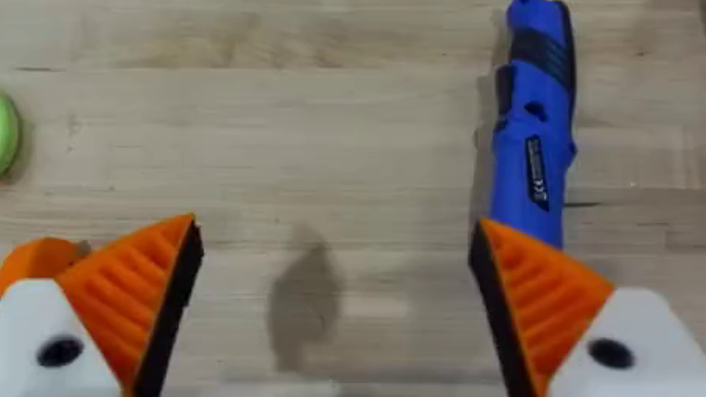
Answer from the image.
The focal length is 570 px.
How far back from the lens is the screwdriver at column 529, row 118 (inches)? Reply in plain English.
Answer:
From the lens, the screwdriver at column 529, row 118 is about 15.3in away.
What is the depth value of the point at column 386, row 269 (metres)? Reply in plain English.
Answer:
Measured from the camera, the point at column 386, row 269 is 0.409m away.
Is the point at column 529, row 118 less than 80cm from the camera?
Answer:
yes
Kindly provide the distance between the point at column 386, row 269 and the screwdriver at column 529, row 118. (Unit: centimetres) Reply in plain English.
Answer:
A straight line from the point at column 386, row 269 to the screwdriver at column 529, row 118 would be 14.1cm long.
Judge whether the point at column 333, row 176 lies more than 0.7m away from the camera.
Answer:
no
